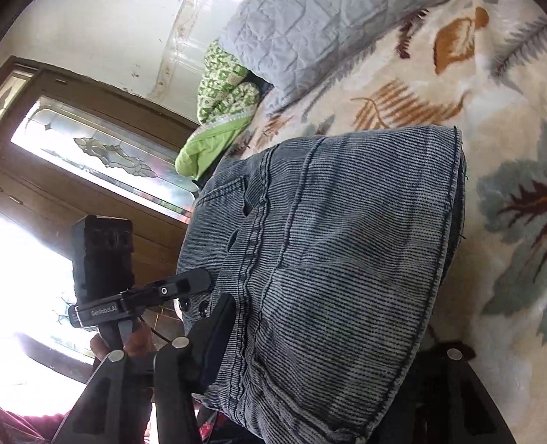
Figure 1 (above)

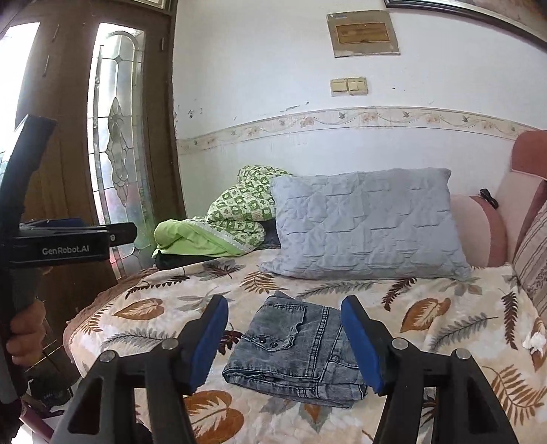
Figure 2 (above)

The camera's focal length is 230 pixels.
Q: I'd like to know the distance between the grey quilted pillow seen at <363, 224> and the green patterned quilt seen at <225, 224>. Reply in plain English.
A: About 48.6cm.
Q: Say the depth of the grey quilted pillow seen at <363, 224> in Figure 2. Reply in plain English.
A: That's 64.7cm.
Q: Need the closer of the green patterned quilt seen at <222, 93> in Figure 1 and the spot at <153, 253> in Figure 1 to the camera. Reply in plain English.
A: Should be the green patterned quilt seen at <222, 93> in Figure 1.
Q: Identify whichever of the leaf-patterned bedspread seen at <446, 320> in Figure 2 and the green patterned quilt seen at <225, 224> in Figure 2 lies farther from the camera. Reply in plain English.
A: Looks like the green patterned quilt.
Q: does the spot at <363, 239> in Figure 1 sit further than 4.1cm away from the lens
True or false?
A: True.
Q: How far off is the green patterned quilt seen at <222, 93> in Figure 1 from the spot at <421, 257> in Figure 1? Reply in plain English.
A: It's about 77.8cm.
